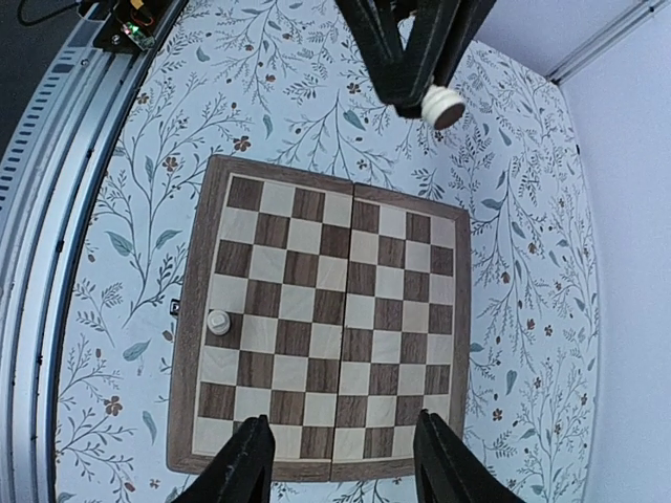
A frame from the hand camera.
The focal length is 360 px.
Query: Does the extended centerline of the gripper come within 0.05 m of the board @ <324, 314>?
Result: No.
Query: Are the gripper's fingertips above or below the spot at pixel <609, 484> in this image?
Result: Above.
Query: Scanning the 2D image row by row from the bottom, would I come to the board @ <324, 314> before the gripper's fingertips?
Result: No.
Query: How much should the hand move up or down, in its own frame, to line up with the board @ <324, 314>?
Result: 0.097 m down.
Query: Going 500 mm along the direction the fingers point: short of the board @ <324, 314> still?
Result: No.
